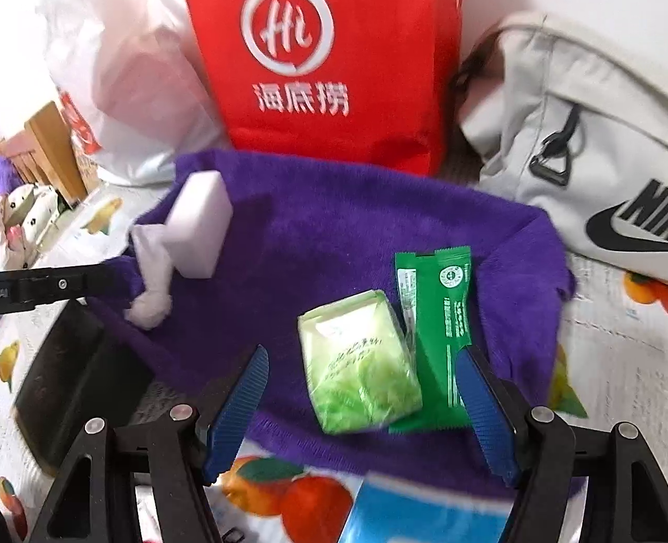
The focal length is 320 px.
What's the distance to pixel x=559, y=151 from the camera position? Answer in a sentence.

It's roughly 176 millimetres from the lens.

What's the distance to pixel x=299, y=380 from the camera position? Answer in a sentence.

It's roughly 191 millimetres from the lens.

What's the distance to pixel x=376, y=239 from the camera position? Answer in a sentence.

It's roughly 250 millimetres from the lens.

